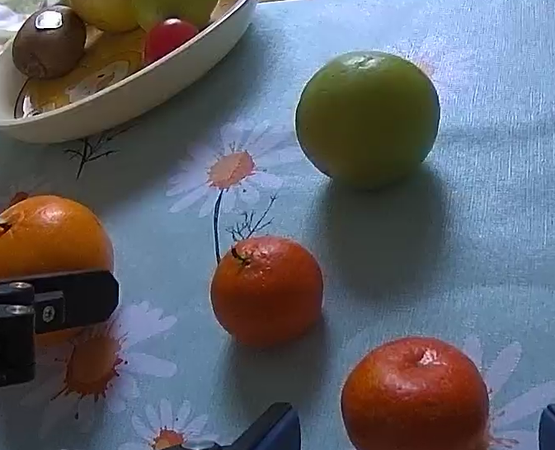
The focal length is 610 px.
Checking: how far is the mandarin at (416,405) from point (444,441)?
Approx. 0.011 meters.
Tell me if the mandarin at (416,405) is beyond 0.3 meters from the camera. (yes/no)
No.
Depth of point (124,107) from the viewer?
Approx. 0.298 meters.
If I'm looking through this camera, how far away is point (175,65)?
Approx. 0.291 meters.
Who's closer to the camera, point (322,428) or point (110,182)?
Point (322,428).
What depth would a depth sensor at the camera report for point (444,441)?
Approx. 0.133 meters.
distance camera point (39,259)
Approx. 0.205 meters.
Estimate how far from the lens point (30,288) is.
Approx. 0.174 meters.
